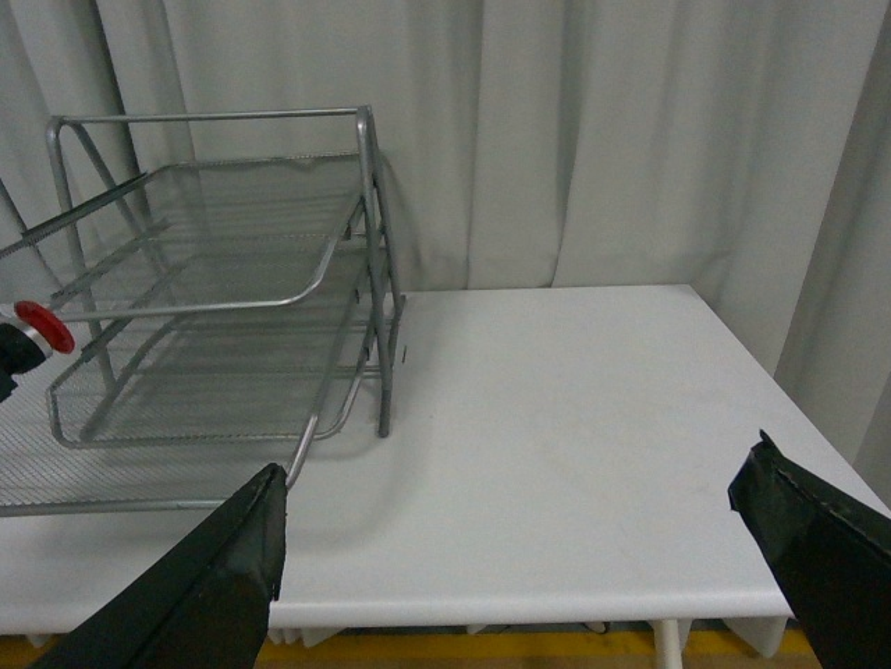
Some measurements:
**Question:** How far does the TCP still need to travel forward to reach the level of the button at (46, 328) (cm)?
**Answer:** 21.4cm

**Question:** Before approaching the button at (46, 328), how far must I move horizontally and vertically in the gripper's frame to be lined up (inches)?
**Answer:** Left: 9.8in, down: 3.5in

